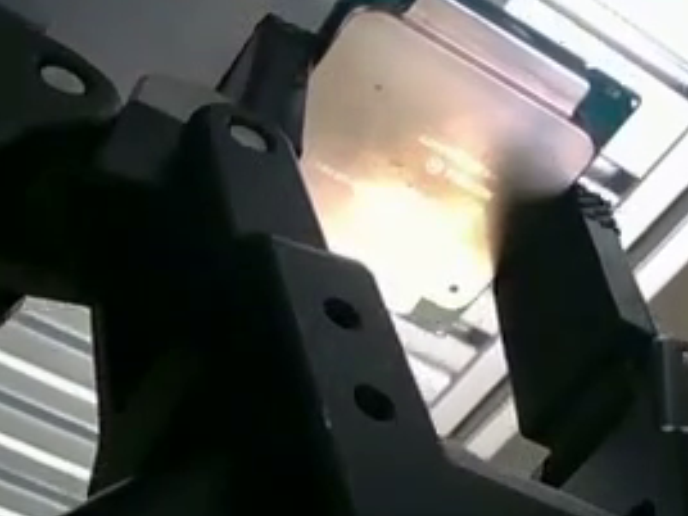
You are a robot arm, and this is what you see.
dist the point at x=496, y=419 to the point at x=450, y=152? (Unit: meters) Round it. 0.26m.
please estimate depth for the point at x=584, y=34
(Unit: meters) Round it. 0.30m.
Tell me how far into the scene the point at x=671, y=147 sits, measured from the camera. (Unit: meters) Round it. 0.32m.
